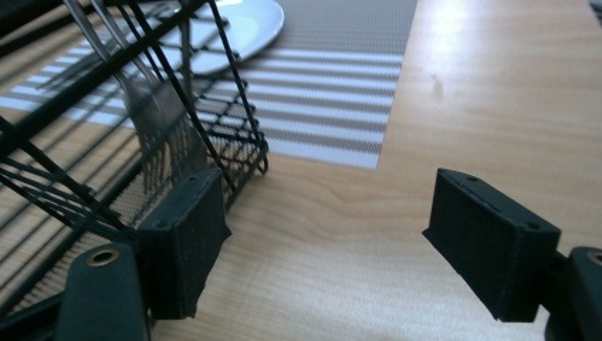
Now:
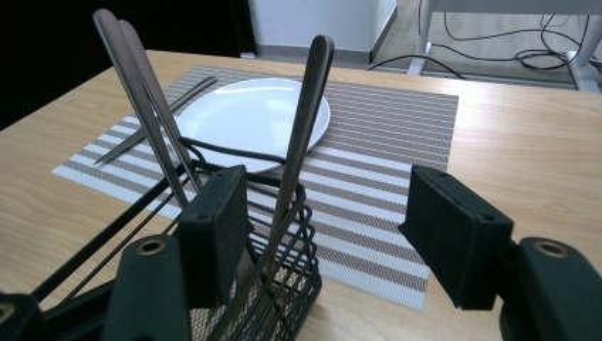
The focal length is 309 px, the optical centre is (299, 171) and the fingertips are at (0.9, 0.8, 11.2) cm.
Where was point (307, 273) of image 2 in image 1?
[252, 139]
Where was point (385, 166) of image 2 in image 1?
[342, 59]
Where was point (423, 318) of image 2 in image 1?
[377, 176]
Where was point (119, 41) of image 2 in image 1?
out of view
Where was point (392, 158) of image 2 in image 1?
[350, 51]
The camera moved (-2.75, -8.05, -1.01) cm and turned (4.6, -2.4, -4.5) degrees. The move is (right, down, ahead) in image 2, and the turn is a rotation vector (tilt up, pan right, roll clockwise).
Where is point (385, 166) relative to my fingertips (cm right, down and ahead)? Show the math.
Match in image 1: (342, 59)
Lens distortion: small
With the camera's turn undone = (342, 59) rotated by (-4.6, 2.4, 4.5) degrees = (362, 90)
Parallax in y = 90 - 166 = -76 px
Pixels from centre = 90 - 171 = -81 px
Depth = (focal length · move down - pixels from centre · move ahead) / parallax = (309 · (-8.05) - (-81) · (-1.01)) / (-76) = (-2487.45 - 81.81) / (-76) = -2569.26 / (-76) = 33.8 cm
Right of the camera = (x - centre x) · depth / focal length = (385 - 299) · 33.8 / 309 = 9.4 cm
Down from the camera = (y - centre y) · depth / focal length = (166 - 171) · 33.8 / 309 = -0.5 cm
Offset = (right, down, depth) - fingertips = (9.4, -0.5, 33.8) - (0.9, 0.8, 11.2) = (8.5, -1.3, 22.6) cm
Between the fingers? no
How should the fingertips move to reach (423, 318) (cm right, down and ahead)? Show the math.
Match in image 1: (377, 176)
Lens distortion: small
With the camera's turn undone = (377, 176) rotated by (-4.6, 2.4, 4.5) degrees = (390, 208)
Parallax in y = 208 - 318 = -110 px
Pixels from centre = 208 - 171 = 37 px
Depth = (focal length · move down - pixels from centre · move ahead) / parallax = (309 · (-8.05) - 37 · (-1.01)) / (-110) = (-2487.45 - (-37.37)) / (-110) = -2450.08 / (-110) = 22.3 cm
Right of the camera ≈ 9.0 cm
Down from the camera ≈ 10.8 cm
Offset = (right, down, depth) - fingertips = (9.0, 10.8, 22.3) - (0.9, 0.8, 11.2) = (8.1, 10.0, 11.1) cm
Between the fingers? no
